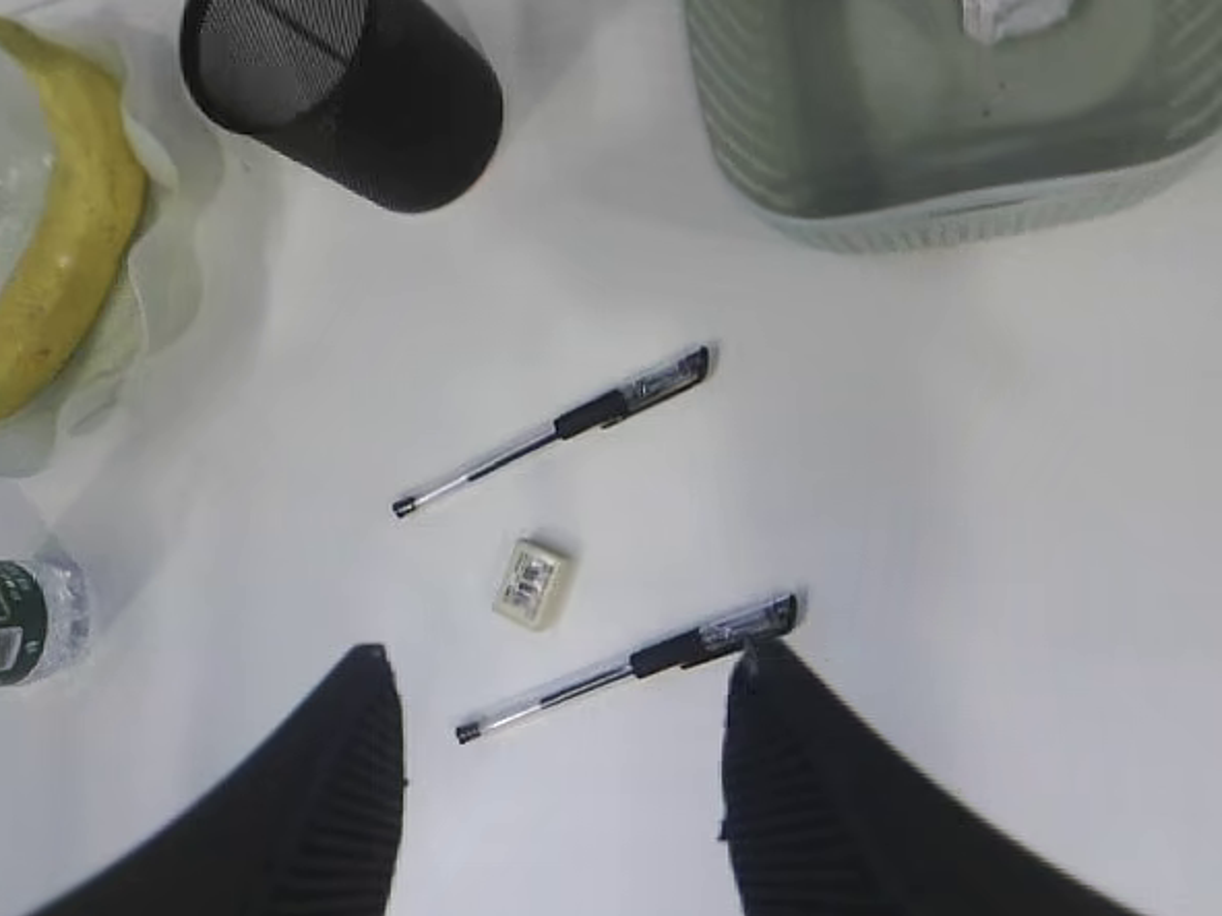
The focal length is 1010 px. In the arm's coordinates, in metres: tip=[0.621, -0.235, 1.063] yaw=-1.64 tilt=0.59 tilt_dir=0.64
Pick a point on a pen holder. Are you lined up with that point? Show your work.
Pen holder: pixel (346, 94)
Where the gripper would land: (837, 531)
Offset right in the picture ≈ -0.153 m
Offset up in the picture ≈ 0.152 m
Picture right, in the arm's axes = (cos(yaw), sin(yaw)) = (cos(-1.64), sin(-1.64)) = (-0.069, -0.998)
Picture up, in the arm's axes = (-sin(yaw), cos(yaw)) = (0.998, -0.069)
Move = offset right × picture right + offset up × picture up = -0.153 × (-0.069, -0.998) + 0.152 × (0.998, -0.069) = (0.162, 0.142) m
Goal = tip + move = (0.621, -0.235) + (0.162, 0.142) = (0.783, -0.093) m
Distance to move = √(0.162² + 0.142²) = 0.215 m
Lined up (within 0.02 m)? 0.215 ≥ 0.02, so no
